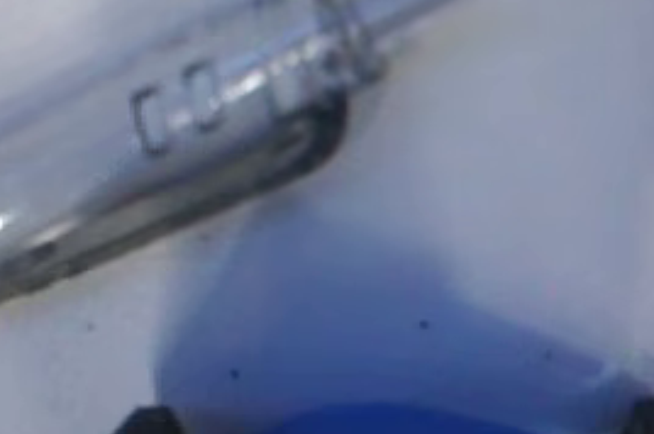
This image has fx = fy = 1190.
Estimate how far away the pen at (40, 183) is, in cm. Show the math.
Actual size ≈ 1.4 cm
Opposite edges: (13, 127), (82, 270)
Size in pixels = √((82 − 13)² + (270 − 127)²) = 159 px
Depth = focal length × actual size / size in pixels = 1190 × 1.4 / 159 = 10.5 cm
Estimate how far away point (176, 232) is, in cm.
11.4
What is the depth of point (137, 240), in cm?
10.7
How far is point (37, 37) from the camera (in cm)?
10.5
